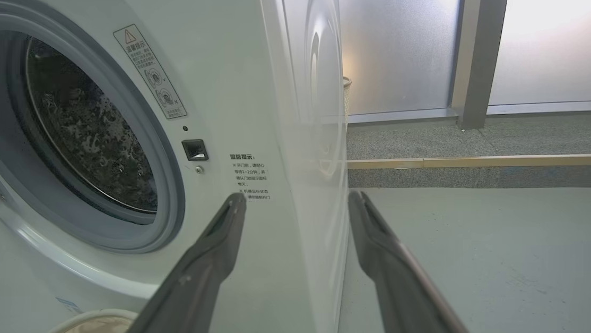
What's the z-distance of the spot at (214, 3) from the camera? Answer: Looks like 16.9cm.
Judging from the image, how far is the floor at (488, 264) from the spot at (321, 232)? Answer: roughly 55.1cm
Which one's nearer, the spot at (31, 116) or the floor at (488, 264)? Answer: The spot at (31, 116) is nearer.
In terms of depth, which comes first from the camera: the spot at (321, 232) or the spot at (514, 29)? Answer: The nearer one is the spot at (321, 232).
